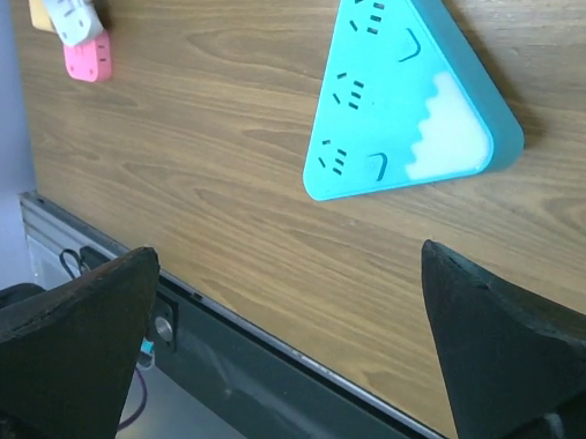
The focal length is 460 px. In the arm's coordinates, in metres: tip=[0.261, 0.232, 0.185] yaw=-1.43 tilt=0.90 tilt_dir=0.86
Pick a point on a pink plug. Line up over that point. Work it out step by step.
Pink plug: pixel (87, 60)
Going straight down, the gripper lands at: (469, 177)
Offset right in the image: about -0.382 m
Offset up in the image: about 0.079 m
Image right, in the arm's axes = (cos(yaw), sin(yaw)) = (cos(-1.43), sin(-1.43)) = (0.140, -0.990)
Image up, in the arm's axes = (-sin(yaw), cos(yaw)) = (0.990, 0.140)
Move = offset right * image right + offset up * image up = -0.382 * (0.140, -0.990) + 0.079 * (0.990, 0.140) = (0.025, 0.389) m
Target = tip + move = (0.261, 0.232) + (0.025, 0.389) = (0.286, 0.621) m
Distance to move = sqrt(0.025^2 + 0.389^2) = 0.390 m
Lined up already (within 0.02 m)? 0.390 >= 0.02, so no
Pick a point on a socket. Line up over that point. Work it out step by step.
Socket: pixel (410, 105)
Going straight down, the gripper lands at: (469, 177)
Offset right in the image: about -0.016 m
Offset up in the image: about 0.042 m
Image right, in the arm's axes = (cos(yaw), sin(yaw)) = (cos(-1.43), sin(-1.43)) = (0.140, -0.990)
Image up, in the arm's axes = (-sin(yaw), cos(yaw)) = (0.990, 0.140)
Move = offset right * image right + offset up * image up = -0.016 * (0.140, -0.990) + 0.042 * (0.990, 0.140) = (0.039, 0.022) m
Target = tip + move = (0.261, 0.232) + (0.039, 0.022) = (0.300, 0.254) m
Distance to move = sqrt(0.039^2 + 0.022^2) = 0.045 m
Lined up already (within 0.02 m)? 0.045 >= 0.02, so no
